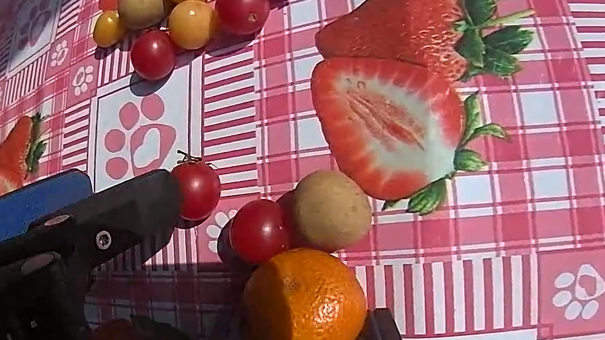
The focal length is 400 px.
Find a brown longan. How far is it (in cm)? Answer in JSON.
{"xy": [332, 208], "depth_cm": 11.7}
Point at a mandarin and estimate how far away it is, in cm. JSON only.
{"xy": [304, 306], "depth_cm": 10.7}
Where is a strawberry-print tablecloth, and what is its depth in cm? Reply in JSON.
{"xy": [538, 181], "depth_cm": 11.4}
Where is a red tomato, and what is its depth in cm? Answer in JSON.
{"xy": [259, 230], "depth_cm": 12.9}
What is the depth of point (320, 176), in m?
0.12
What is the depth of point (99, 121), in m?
0.19
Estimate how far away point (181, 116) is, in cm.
16.6
